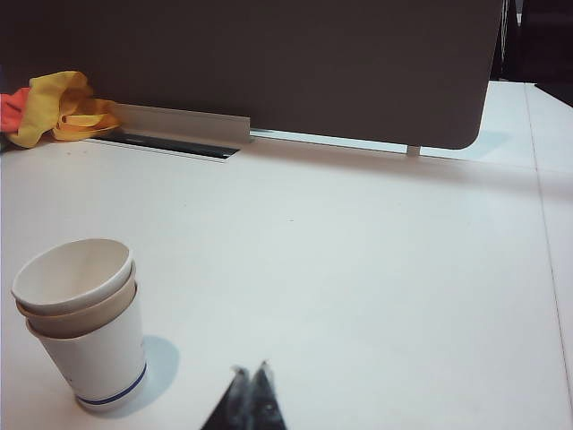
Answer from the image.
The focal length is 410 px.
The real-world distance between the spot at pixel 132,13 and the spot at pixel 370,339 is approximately 79.5cm.
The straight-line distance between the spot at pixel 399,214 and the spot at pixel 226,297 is 27.0cm.
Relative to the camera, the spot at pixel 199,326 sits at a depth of 38.2cm.
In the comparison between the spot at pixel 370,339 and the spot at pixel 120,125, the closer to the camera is the spot at pixel 370,339.
